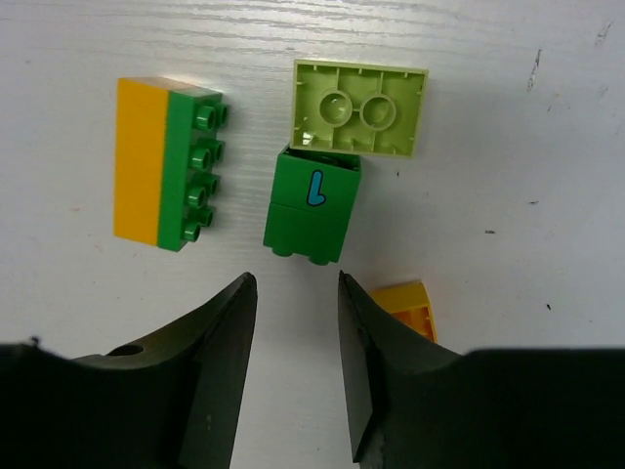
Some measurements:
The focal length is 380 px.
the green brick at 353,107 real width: 3.1 centimetres
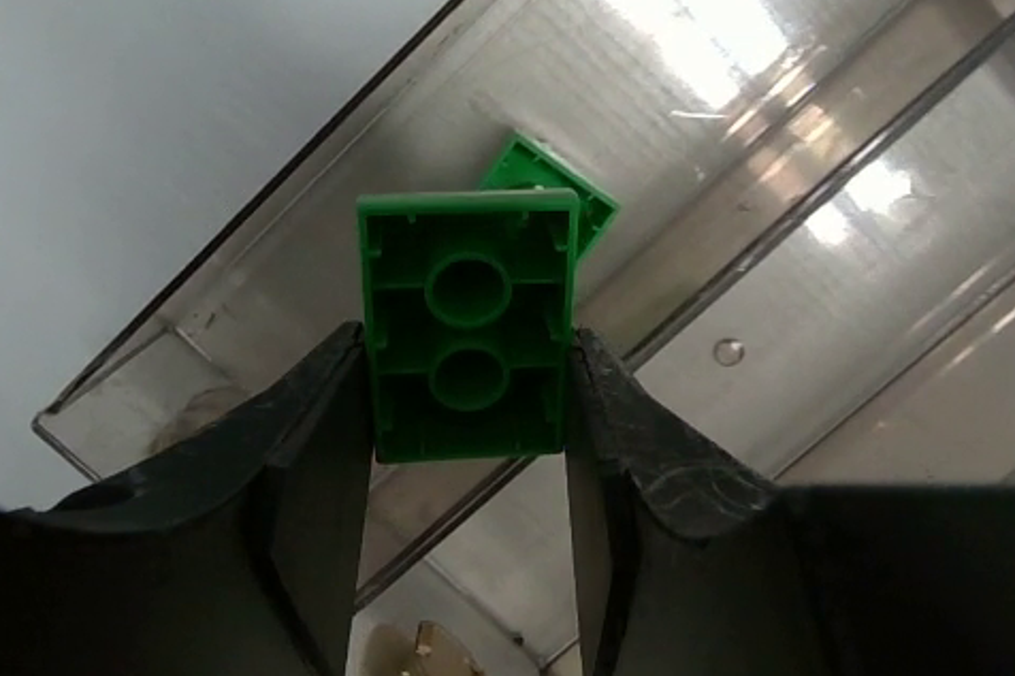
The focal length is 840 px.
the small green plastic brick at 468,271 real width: 3.2 centimetres
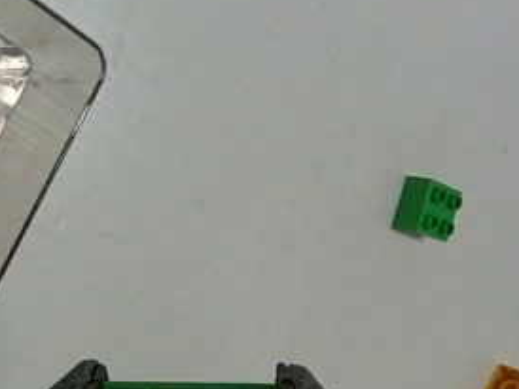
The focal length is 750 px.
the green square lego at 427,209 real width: 3.5 centimetres
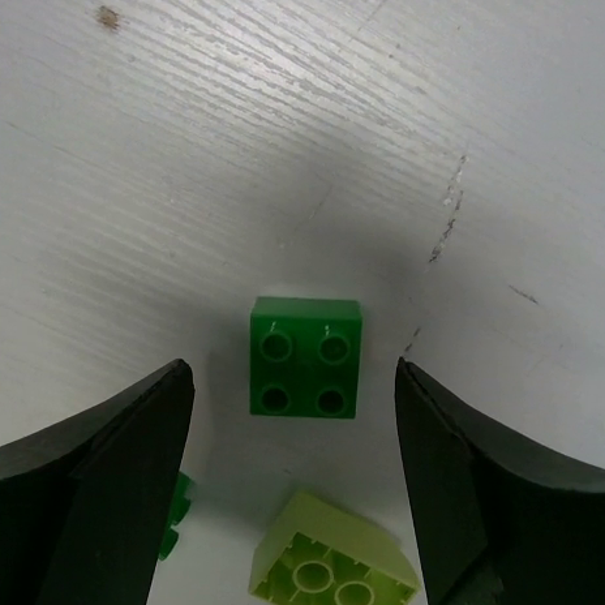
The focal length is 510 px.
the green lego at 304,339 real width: 3.0 centimetres
